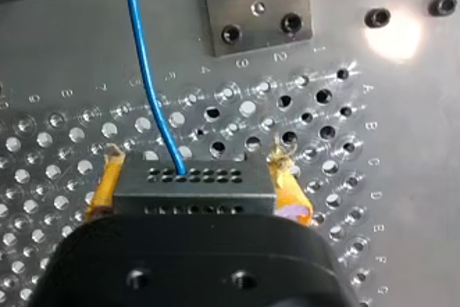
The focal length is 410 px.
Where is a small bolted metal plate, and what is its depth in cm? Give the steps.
Pixel: (259, 7)
Edges: (209, 15), (309, 6)
Size in the image = √((309 − 209)² + (15 − 6)²) = 100 px
Actual size ≈ 5.0 cm
Distance = focal length × actual size ÷ size in the image = 410 × 5.0 ÷ 100 = 20.5 cm
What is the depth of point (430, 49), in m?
0.213
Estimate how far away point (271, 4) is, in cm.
21.1
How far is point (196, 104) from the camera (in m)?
0.233
